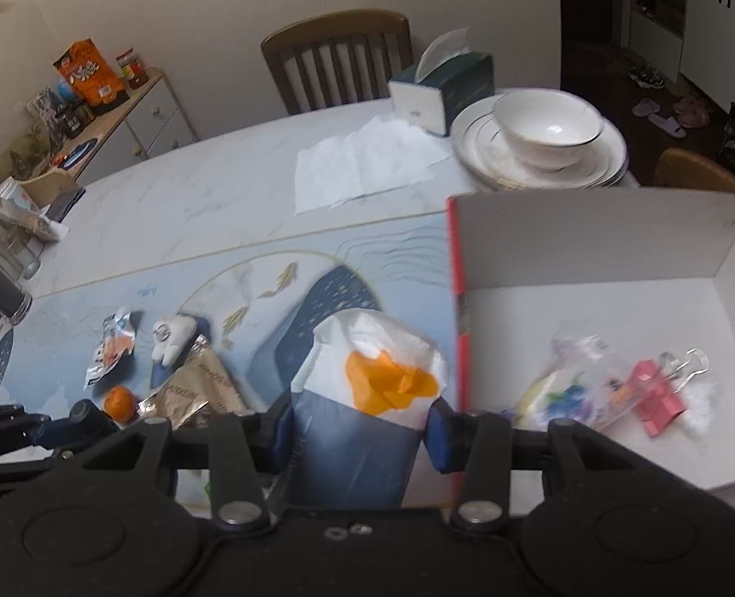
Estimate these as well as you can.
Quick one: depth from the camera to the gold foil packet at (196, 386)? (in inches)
12.1 in.
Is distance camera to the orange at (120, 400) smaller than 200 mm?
No.
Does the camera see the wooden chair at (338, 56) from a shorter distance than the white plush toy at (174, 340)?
No.
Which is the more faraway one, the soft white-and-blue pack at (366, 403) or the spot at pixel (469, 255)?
The spot at pixel (469, 255).
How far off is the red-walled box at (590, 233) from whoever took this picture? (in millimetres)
281 mm.
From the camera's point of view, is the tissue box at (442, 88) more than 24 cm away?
Yes.
